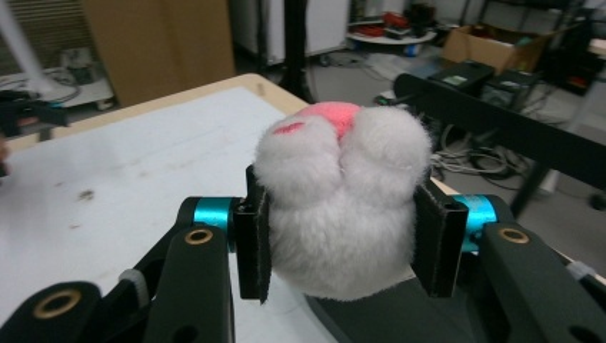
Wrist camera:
the plush toy width, estimated (centimetres)	4.2
max dimension of the plush toy (centimetres)	6.3
